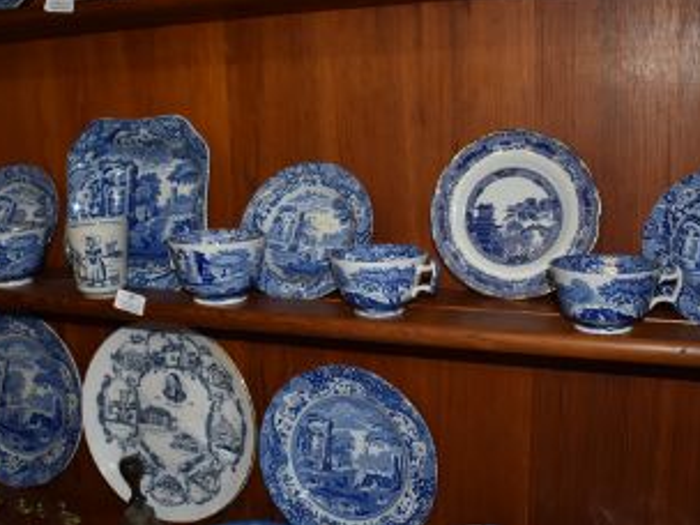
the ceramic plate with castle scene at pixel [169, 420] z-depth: 123.5 cm
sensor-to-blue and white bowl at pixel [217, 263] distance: 101.0 cm
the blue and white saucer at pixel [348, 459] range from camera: 113.4 cm
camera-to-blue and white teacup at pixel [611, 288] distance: 86.4 cm
